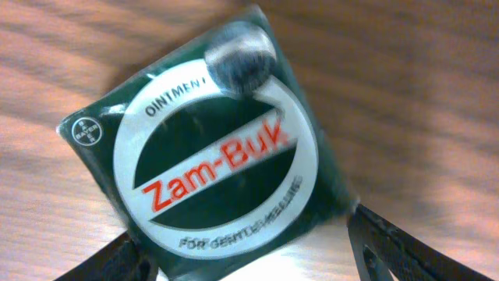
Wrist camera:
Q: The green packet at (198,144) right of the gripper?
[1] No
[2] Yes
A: 1
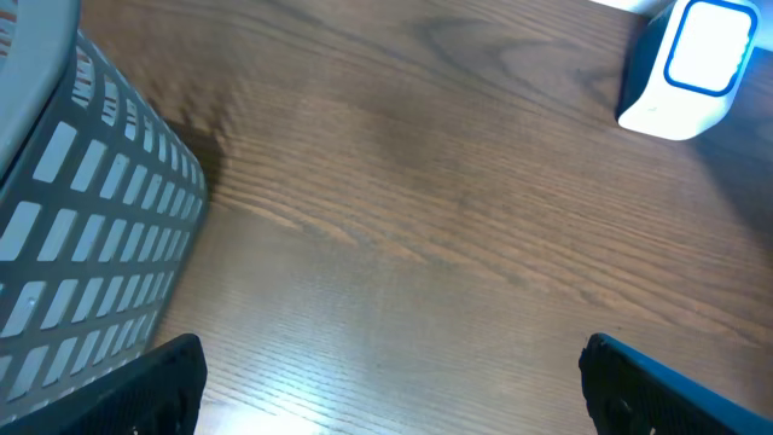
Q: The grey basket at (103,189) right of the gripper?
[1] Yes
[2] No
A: 2
